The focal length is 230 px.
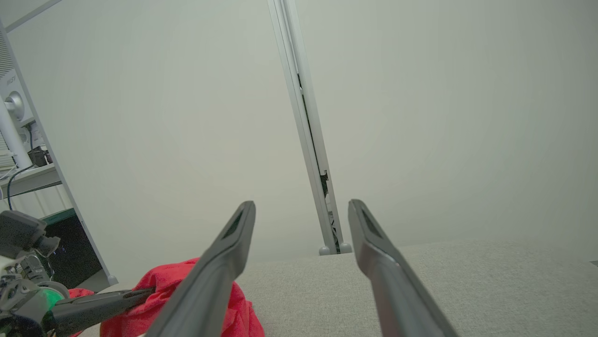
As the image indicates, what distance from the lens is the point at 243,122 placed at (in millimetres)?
736

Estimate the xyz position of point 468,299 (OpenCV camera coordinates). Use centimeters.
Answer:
(22.8, 15.1, 30.0)

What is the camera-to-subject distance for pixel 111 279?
99.7 cm

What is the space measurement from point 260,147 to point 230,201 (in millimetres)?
226

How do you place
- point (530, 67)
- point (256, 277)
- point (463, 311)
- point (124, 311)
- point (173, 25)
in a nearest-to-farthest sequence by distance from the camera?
point (124, 311)
point (463, 311)
point (256, 277)
point (530, 67)
point (173, 25)

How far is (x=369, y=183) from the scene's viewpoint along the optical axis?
2.371 feet

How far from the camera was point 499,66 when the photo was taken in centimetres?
57.7

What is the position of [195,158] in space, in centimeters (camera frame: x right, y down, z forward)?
(-35.4, -9.7, 79.2)

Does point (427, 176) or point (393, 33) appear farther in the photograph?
point (427, 176)

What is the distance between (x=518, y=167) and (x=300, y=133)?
0.63 m

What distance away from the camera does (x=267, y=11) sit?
0.65m

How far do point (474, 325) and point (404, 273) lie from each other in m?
0.29

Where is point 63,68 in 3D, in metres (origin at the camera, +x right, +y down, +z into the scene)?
(-0.838, -0.423, 0.782)

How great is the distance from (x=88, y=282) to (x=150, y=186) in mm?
1452

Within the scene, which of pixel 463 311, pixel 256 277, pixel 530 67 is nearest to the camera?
pixel 463 311

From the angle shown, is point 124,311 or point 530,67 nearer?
point 124,311

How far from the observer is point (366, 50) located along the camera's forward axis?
0.63 meters

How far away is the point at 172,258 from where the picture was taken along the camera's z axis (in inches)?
35.95

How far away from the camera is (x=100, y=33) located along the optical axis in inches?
28.76

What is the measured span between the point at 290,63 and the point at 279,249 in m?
0.61

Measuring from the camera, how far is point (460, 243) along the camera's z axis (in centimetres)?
44.9

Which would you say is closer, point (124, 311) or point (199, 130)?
point (124, 311)

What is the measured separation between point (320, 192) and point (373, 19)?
50.4 cm
